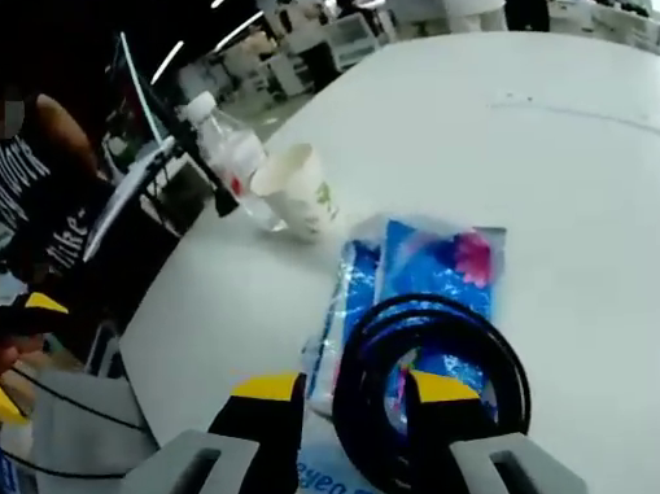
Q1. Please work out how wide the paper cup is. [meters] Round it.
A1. 0.06

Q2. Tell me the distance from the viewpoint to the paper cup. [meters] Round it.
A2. 0.22

